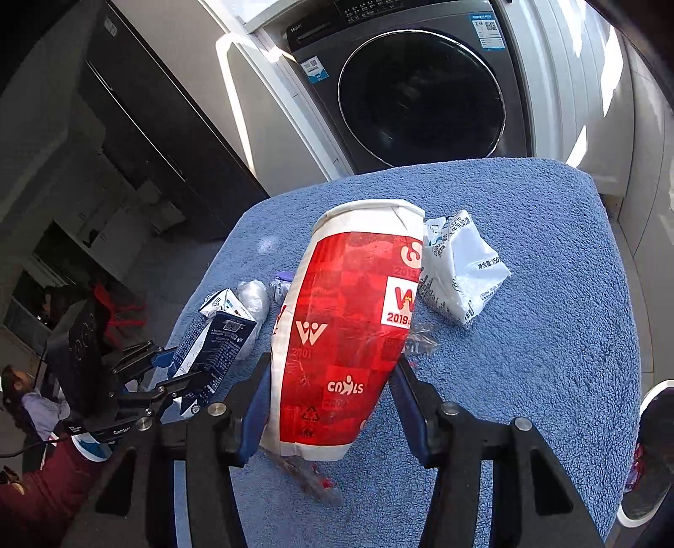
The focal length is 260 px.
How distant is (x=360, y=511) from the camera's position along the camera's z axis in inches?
5.22

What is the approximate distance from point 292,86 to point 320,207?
62.3cm

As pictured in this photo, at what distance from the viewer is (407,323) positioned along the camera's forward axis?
0.108 m

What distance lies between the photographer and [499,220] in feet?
0.685

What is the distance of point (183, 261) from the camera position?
2.025m

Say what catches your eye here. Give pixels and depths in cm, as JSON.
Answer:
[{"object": "red cup", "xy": [350, 333], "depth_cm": 10.4}]

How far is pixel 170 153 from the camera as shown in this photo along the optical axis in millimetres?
1043

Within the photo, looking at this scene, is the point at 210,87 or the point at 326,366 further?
the point at 210,87

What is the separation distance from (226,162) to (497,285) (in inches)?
46.40

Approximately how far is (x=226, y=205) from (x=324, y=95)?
0.902 meters

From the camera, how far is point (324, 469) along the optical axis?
163 millimetres

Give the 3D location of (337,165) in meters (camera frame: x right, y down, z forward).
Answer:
(0.016, -0.476, 0.882)

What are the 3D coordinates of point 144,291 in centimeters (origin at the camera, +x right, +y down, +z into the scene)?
(-206.5, -1.8, 229.4)

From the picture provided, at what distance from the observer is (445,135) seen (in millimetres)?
585

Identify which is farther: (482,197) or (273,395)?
(482,197)

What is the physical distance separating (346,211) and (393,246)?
0.096 ft

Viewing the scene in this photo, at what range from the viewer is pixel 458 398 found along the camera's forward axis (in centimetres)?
15.1

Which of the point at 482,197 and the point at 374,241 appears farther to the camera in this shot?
the point at 482,197
